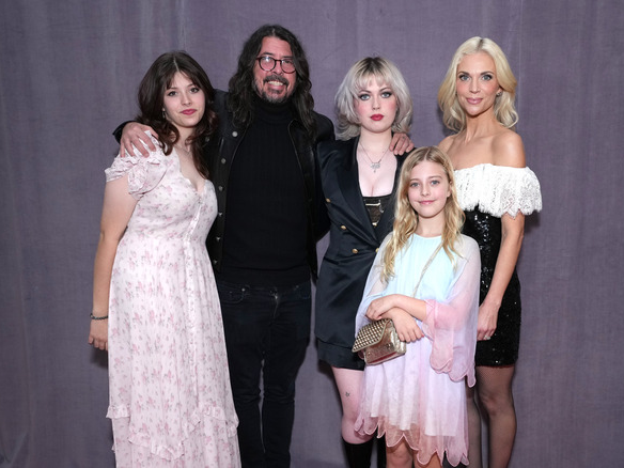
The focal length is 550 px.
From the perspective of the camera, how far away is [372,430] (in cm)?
202

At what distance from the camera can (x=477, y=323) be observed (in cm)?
195

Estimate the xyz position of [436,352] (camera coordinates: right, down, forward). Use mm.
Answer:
(425, 403, 1839)

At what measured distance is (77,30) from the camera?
9.84ft

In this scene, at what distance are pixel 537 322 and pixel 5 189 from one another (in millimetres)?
2978

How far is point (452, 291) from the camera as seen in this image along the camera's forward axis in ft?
6.12

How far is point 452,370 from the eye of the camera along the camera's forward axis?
1.85 metres

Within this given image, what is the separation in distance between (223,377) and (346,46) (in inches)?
67.5

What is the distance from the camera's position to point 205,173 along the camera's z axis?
7.21 ft

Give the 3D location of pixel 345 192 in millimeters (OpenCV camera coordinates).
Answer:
(137, -166, 2195)

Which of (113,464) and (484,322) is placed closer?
(484,322)

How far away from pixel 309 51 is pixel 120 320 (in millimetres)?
1621

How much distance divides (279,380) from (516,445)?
135cm

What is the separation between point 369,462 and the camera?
92.6 inches

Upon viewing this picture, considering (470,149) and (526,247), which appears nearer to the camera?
(470,149)

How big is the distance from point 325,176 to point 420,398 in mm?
960

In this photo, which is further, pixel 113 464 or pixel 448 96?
pixel 113 464

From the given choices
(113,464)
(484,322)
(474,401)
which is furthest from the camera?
(113,464)

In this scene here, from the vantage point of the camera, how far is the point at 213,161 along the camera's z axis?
2.27m

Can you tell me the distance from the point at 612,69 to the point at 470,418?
1.79m

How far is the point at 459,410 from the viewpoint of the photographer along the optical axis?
188cm

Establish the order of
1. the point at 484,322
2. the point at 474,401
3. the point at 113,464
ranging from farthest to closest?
1. the point at 113,464
2. the point at 474,401
3. the point at 484,322

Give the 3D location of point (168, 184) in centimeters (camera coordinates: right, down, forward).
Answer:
(-52, -18, 203)
